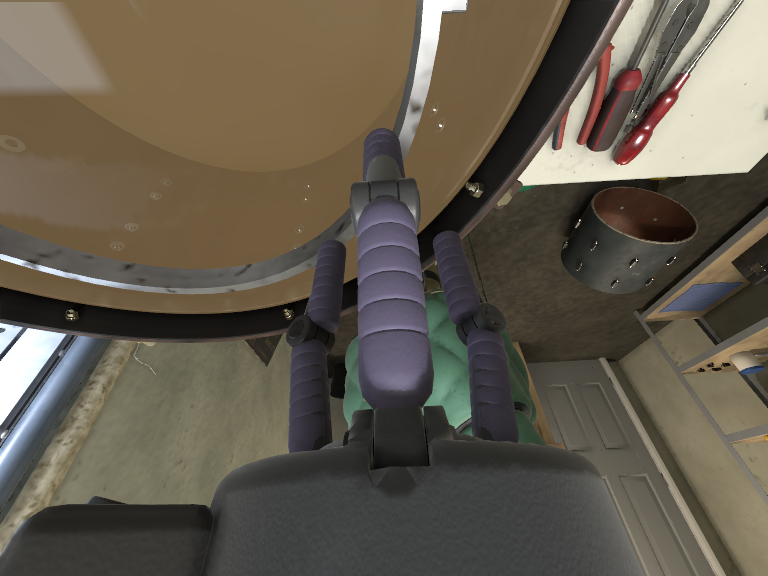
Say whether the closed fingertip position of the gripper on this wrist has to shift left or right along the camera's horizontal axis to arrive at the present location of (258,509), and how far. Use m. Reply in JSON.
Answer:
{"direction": "left", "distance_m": 0.019}

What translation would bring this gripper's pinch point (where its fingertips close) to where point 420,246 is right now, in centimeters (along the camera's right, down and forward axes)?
(2.5, -0.6, 8.7)

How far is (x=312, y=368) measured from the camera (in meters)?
0.106

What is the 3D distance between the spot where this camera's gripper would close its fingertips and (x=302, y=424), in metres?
0.082

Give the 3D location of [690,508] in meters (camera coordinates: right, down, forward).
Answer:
(2.424, 1.744, 2.318)

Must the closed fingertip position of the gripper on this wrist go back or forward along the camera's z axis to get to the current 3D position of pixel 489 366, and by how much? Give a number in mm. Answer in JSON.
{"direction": "back", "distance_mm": 29}

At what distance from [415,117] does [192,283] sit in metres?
0.200

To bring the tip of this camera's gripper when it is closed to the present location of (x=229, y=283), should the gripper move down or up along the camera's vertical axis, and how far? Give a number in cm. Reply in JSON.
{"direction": "down", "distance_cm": 2.1}

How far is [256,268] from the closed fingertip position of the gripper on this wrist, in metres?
0.140

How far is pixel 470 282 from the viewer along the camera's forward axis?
0.406 feet

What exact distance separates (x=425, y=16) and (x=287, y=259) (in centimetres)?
16.2

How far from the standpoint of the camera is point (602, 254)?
52.04 inches

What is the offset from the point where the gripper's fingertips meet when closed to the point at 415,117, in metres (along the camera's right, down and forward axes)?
(0.013, -0.054, 0.005)

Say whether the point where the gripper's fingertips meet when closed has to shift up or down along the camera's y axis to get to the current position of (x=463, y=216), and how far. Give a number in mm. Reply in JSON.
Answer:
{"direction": "up", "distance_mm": 21}

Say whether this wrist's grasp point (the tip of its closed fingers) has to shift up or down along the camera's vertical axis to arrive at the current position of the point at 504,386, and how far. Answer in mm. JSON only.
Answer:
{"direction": "down", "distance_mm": 57}

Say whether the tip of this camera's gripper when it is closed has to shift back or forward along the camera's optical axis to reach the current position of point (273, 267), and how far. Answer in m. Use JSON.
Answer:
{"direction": "forward", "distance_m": 0.090}

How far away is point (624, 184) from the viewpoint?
141.7cm

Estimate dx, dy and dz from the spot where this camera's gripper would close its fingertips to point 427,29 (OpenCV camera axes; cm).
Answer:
(1.5, -7.3, -1.9)

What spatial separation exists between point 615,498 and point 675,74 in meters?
3.065

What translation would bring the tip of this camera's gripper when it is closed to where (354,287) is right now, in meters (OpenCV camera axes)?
(-0.028, 0.024, 0.125)
